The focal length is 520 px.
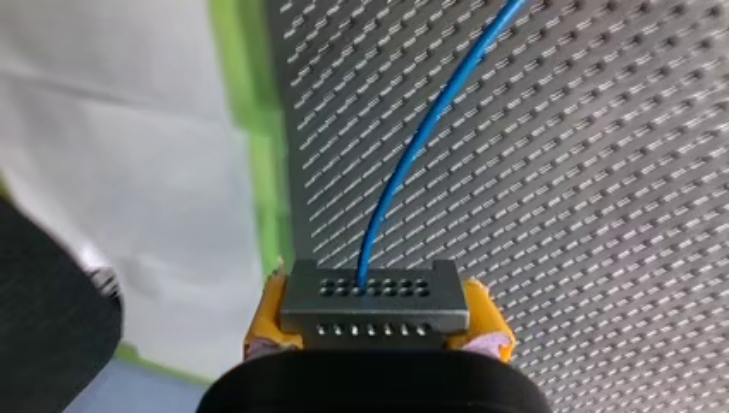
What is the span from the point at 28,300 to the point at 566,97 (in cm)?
67.2

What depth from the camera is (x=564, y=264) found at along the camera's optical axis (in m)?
0.453

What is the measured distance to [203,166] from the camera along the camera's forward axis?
53.4 centimetres

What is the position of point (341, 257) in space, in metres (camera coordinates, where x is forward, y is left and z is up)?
(0.537, 0.026, -0.038)

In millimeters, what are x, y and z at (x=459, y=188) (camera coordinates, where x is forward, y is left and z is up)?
(446, -80, 28)

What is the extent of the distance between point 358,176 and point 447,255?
0.113m

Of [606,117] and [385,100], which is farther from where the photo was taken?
[385,100]

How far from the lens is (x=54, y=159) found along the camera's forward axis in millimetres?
618

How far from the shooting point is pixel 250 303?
0.637 metres

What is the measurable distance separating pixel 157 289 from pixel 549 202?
1.753 ft

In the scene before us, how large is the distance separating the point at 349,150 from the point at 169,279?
1.184ft

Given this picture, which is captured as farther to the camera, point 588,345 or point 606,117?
point 588,345

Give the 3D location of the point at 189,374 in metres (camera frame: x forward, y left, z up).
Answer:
(0.786, 0.267, -0.232)

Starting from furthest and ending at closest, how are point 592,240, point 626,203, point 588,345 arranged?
point 588,345, point 592,240, point 626,203

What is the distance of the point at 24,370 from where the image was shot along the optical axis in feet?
2.143

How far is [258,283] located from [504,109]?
350 mm

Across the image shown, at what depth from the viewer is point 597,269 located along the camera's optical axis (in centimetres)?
44.5

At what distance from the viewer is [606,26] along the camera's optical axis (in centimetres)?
34.2

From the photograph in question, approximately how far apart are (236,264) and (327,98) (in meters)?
0.256

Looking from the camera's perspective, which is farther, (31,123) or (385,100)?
(31,123)

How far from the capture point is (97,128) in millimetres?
558

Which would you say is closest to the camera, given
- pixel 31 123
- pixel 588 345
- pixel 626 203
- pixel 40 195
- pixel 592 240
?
pixel 626 203

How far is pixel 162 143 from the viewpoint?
537mm
